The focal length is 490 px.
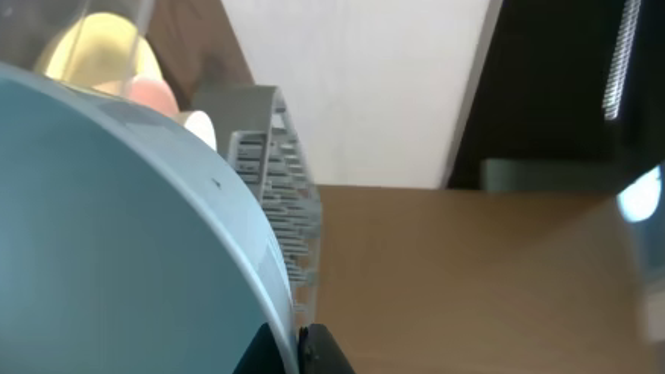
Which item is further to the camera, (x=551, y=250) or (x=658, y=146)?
(x=551, y=250)

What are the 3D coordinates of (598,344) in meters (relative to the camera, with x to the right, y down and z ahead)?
(0.562, 0.333, 1.106)

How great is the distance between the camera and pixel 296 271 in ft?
2.969

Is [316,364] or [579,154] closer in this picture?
[316,364]

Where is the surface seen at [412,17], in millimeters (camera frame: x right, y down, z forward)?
(106, -228, 669)

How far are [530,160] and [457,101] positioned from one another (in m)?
0.348

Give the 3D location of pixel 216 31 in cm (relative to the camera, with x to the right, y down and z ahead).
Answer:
(-15.5, -20.7, 63.7)

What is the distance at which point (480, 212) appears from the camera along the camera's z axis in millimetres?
1205

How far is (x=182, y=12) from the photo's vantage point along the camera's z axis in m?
0.531

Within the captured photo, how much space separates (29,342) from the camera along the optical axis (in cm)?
12.6

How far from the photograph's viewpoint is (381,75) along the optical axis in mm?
797

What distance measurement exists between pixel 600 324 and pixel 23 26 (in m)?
1.199

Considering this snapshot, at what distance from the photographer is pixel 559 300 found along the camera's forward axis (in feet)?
3.727

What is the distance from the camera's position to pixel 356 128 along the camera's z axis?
965 millimetres

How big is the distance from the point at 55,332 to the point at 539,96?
894 millimetres

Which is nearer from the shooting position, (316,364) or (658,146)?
(316,364)

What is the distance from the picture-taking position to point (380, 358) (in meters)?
1.125

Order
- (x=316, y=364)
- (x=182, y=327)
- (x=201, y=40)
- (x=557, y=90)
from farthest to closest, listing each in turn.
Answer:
(x=557, y=90) → (x=201, y=40) → (x=182, y=327) → (x=316, y=364)

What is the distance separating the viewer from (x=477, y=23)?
68.2 centimetres

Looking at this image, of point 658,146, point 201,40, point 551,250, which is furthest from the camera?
point 551,250

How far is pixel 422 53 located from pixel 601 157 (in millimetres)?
590

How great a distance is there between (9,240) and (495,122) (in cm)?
94.5

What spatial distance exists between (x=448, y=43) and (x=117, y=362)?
26.95 inches
